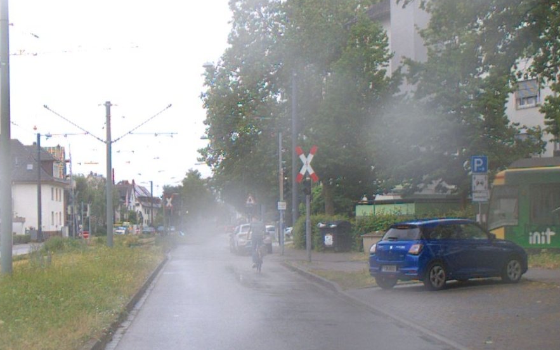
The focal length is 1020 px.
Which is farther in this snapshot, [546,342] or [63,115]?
[63,115]

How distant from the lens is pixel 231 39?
242 ft

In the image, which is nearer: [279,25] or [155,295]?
[155,295]

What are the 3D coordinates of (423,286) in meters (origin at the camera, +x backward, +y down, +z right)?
(-23.07, 2.38, 3.19)

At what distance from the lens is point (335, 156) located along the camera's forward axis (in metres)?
51.1

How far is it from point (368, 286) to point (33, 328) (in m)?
13.8

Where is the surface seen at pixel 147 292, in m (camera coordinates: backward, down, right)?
(-23.05, 2.54, -3.01)

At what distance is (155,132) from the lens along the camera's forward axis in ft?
163

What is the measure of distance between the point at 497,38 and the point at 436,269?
20.2ft

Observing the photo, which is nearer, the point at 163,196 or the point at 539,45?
the point at 539,45

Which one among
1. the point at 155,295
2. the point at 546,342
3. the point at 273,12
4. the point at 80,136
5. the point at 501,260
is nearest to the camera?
the point at 546,342

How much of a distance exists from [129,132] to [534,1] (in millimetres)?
27714

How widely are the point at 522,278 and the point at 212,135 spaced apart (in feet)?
173

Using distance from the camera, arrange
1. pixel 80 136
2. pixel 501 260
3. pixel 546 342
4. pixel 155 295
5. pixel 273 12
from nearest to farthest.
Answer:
pixel 546 342
pixel 155 295
pixel 501 260
pixel 80 136
pixel 273 12

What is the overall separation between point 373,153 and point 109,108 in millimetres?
12708

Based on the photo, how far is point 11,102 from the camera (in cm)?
2448

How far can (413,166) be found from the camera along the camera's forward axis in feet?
148

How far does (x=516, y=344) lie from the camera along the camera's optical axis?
12.9 meters

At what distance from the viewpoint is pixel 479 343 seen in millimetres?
13211

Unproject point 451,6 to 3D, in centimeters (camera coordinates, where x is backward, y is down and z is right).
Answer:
(-2322, -355, 378)

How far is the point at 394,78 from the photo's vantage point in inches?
2129

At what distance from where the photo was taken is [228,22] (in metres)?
72.8

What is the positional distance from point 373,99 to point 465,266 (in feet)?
96.5
